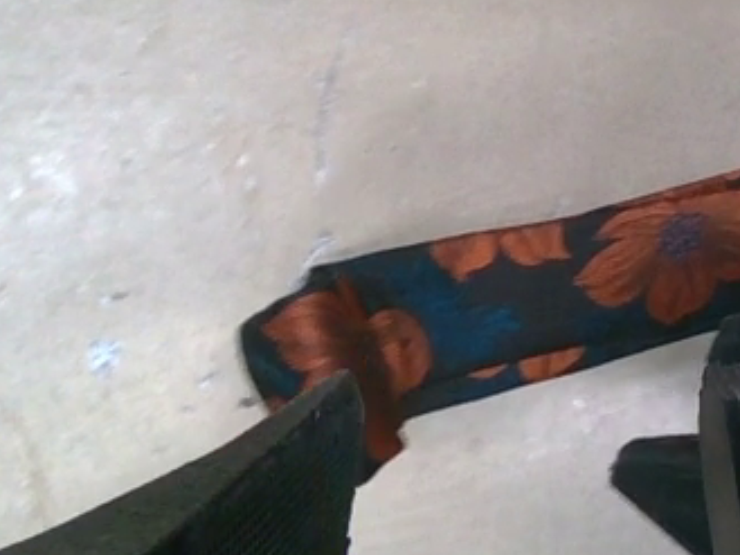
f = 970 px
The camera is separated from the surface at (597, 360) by 23 cm.
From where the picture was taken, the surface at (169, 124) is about 23 cm away.
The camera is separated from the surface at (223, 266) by 23 cm.
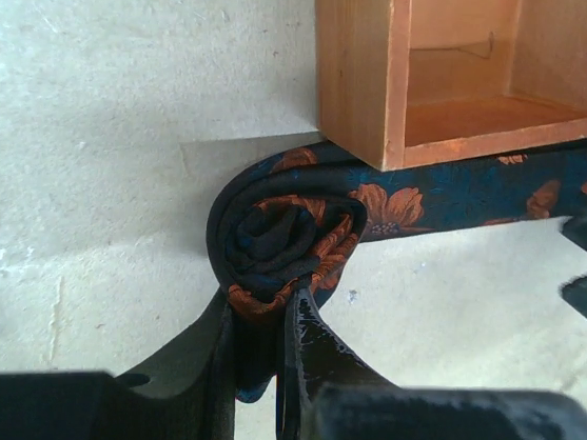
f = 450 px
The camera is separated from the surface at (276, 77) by 16 cm.
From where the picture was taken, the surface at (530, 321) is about 28 cm away.
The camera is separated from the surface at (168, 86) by 15 cm.
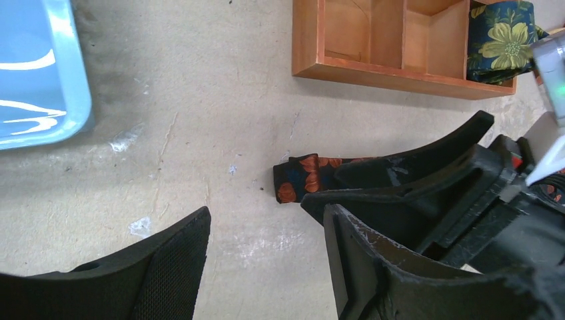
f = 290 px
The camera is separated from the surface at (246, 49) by 25 cm.
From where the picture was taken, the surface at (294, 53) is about 26 cm away.
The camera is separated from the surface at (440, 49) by 31 cm.
